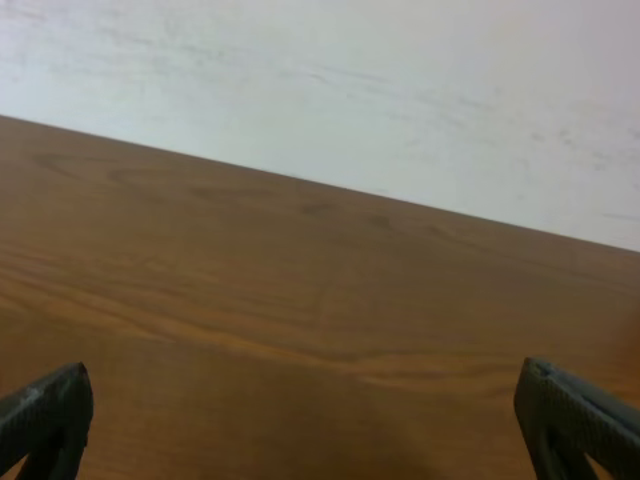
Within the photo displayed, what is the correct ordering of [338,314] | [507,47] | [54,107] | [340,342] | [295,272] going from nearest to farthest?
[340,342] < [338,314] < [295,272] < [507,47] < [54,107]

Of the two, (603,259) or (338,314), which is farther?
(603,259)

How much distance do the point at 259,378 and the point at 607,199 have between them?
0.564 metres

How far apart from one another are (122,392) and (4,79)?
1.706 feet

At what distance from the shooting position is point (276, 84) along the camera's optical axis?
1.807ft

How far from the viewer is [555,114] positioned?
1.847ft

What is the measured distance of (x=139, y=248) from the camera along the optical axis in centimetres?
39.8

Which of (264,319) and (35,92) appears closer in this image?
(264,319)

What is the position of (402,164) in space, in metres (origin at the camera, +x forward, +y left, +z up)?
(0.602, -0.112, 0.104)

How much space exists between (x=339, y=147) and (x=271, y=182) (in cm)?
10.4

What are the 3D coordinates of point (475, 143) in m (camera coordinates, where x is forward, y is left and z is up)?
(0.584, -0.206, 0.129)

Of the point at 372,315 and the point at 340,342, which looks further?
the point at 372,315

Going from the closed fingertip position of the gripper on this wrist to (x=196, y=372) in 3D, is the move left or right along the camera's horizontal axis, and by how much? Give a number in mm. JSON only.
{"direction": "left", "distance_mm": 81}

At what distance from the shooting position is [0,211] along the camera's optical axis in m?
0.397

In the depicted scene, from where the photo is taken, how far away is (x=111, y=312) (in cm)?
32.3

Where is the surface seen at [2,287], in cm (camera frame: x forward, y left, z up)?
(31.8, 24.3, -3.6)

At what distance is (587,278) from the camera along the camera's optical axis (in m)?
0.549

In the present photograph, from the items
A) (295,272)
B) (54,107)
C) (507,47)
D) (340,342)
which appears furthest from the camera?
(54,107)

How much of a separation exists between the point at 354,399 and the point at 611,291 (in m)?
0.403

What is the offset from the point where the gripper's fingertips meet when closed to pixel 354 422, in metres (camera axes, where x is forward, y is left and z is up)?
(0.196, -0.027, -0.088)

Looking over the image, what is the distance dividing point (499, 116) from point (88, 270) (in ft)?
1.675

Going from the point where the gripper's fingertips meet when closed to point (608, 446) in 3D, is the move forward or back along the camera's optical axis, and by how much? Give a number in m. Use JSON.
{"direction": "back", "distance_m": 0.024}

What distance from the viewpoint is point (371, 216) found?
560mm

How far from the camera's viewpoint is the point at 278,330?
34.8 cm

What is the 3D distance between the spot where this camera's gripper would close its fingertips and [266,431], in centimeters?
19.7

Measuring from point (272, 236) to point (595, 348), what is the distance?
33.6 centimetres

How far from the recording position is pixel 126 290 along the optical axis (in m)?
0.347
